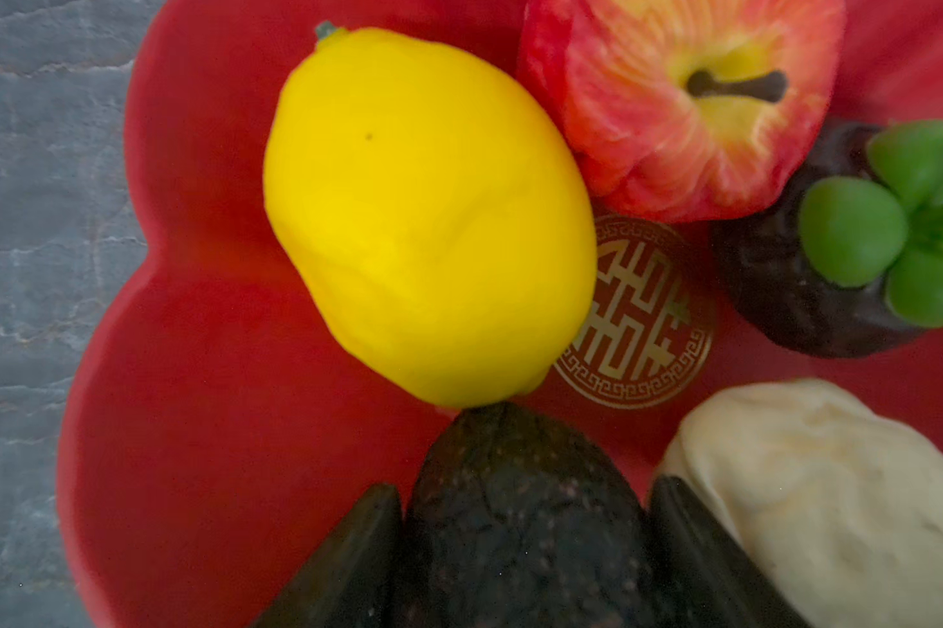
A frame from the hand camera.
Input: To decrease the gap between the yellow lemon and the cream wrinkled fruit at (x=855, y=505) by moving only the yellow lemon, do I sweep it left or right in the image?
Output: right
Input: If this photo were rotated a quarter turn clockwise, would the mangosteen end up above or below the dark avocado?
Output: below
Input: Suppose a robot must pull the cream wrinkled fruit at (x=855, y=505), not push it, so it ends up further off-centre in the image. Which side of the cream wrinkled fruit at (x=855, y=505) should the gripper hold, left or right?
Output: right
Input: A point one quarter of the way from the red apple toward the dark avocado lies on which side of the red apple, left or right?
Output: left
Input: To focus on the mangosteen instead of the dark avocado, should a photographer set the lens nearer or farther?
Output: farther
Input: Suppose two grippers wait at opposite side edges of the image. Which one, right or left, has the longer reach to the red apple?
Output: left
